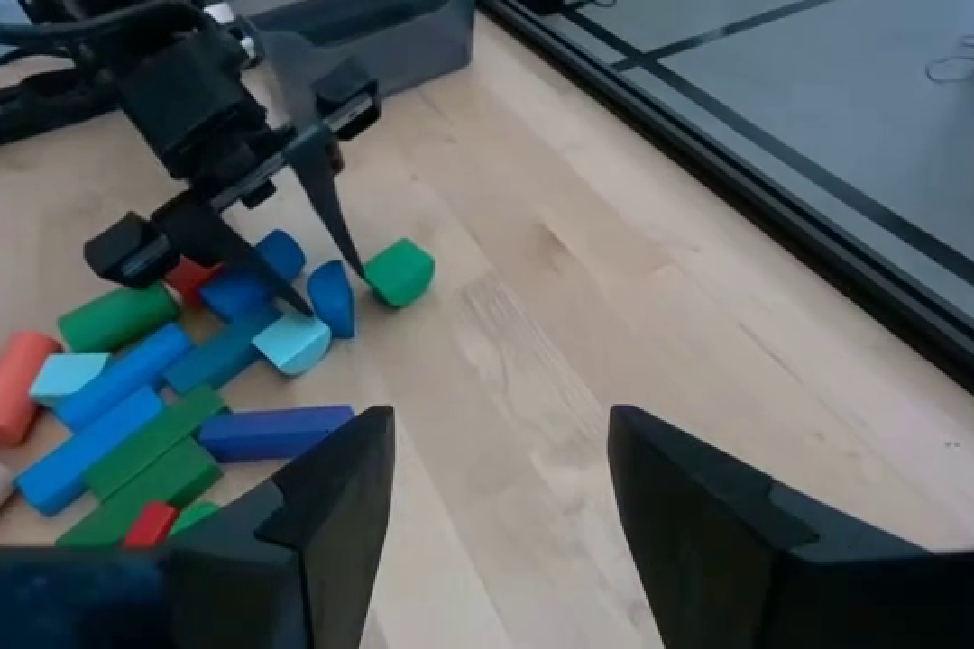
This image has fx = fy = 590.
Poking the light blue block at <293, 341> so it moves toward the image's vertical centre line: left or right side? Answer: left
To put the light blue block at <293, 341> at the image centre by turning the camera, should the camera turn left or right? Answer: left
